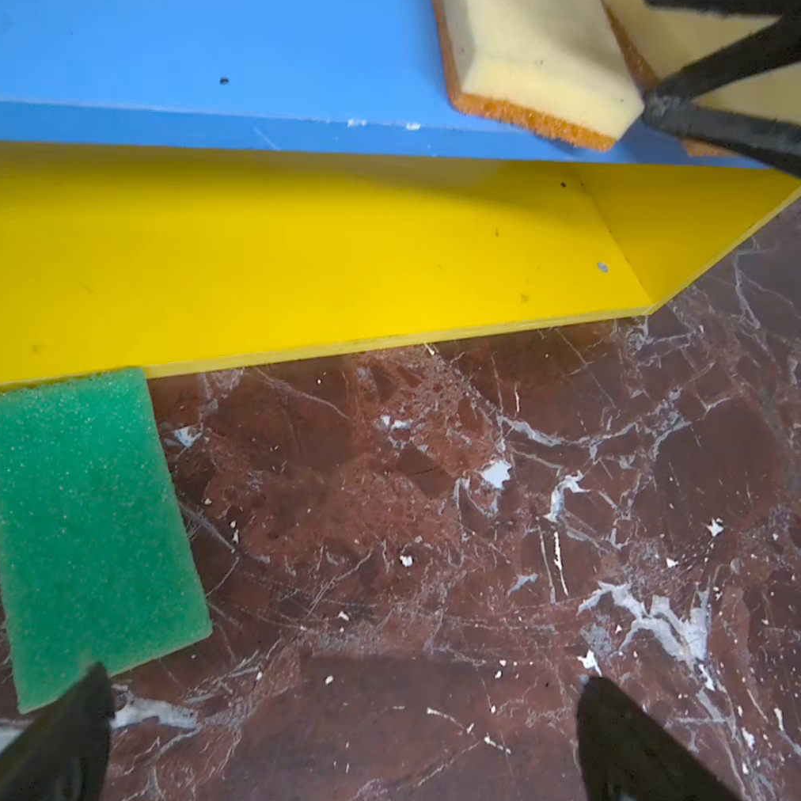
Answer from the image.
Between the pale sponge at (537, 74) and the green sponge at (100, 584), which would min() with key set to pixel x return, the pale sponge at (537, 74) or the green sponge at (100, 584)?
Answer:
the green sponge
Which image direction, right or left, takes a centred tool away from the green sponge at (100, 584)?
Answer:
right
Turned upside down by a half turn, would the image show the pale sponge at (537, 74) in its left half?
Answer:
yes
